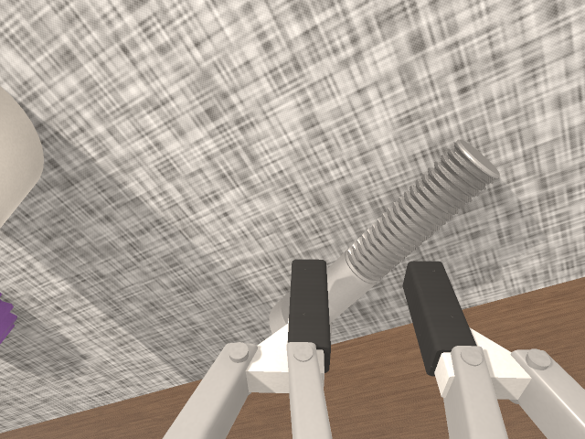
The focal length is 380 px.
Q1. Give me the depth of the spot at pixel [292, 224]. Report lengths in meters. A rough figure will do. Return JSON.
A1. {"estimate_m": 0.14}

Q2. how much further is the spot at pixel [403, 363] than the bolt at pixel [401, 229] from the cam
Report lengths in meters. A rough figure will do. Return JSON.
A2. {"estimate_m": 1.61}

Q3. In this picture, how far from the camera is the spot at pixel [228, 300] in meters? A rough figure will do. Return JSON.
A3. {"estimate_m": 0.17}

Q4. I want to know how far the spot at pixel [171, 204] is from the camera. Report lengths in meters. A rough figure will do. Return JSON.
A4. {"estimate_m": 0.14}

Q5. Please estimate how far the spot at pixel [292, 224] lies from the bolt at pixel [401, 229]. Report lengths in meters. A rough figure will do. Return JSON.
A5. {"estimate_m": 0.04}

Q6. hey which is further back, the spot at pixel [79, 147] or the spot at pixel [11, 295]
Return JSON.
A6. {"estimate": "spot at pixel [11, 295]"}

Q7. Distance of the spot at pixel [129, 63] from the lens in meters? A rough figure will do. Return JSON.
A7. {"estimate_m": 0.11}

